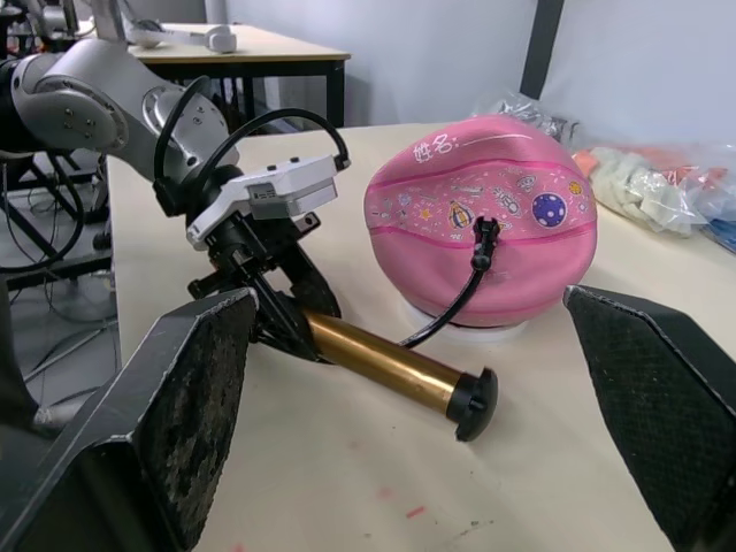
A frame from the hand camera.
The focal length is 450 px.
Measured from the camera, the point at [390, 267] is 357 mm away.
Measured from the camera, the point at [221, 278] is 305 mm away.
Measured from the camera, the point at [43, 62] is 290 mm away.
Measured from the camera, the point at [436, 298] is 341 mm away.
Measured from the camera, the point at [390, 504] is 239 mm away.
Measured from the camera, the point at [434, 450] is 269 mm away.
